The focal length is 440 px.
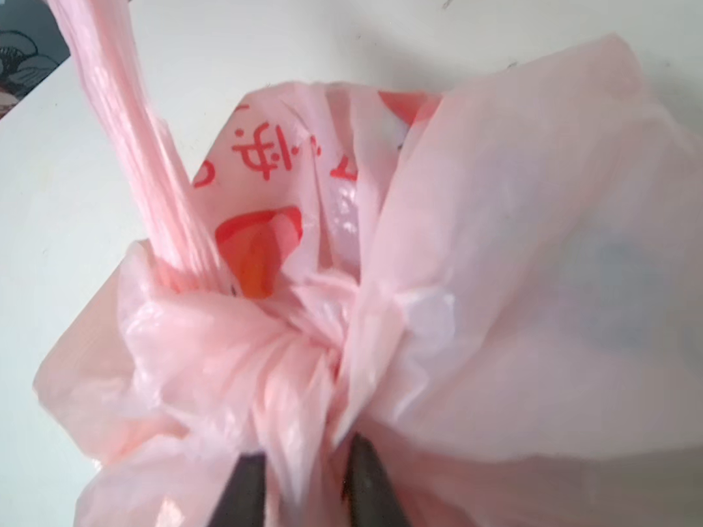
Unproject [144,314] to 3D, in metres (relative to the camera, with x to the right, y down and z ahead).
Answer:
(-0.050, 0.011, 0.103)

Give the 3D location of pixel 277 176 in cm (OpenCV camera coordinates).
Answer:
(-2.3, -2.5, 12.9)

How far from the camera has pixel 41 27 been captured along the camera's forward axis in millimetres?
381

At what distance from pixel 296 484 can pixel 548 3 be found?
0.28 metres

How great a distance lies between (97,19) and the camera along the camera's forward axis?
89 mm

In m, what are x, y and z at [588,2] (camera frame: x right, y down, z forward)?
(0.135, -0.142, 0.254)

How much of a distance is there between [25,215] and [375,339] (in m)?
0.33

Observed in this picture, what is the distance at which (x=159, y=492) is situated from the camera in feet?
0.39

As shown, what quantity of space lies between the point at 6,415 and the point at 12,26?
1.097ft

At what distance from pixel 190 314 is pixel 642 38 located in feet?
0.88

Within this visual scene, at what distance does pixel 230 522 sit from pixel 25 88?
0.51m

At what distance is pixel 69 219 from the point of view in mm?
295

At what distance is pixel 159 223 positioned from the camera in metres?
0.10

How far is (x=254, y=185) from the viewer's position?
5.09 inches

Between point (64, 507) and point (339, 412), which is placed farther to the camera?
point (64, 507)

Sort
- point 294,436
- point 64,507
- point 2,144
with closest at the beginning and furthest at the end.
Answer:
point 294,436
point 64,507
point 2,144

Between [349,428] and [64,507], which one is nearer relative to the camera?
[349,428]

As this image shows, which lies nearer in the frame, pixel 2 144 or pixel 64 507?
pixel 64 507

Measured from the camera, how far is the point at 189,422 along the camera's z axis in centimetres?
10.0

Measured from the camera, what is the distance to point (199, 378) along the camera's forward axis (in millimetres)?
99

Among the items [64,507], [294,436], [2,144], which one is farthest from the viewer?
[2,144]

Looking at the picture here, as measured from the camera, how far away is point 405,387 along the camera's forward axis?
0.10 meters

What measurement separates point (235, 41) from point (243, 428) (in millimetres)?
296
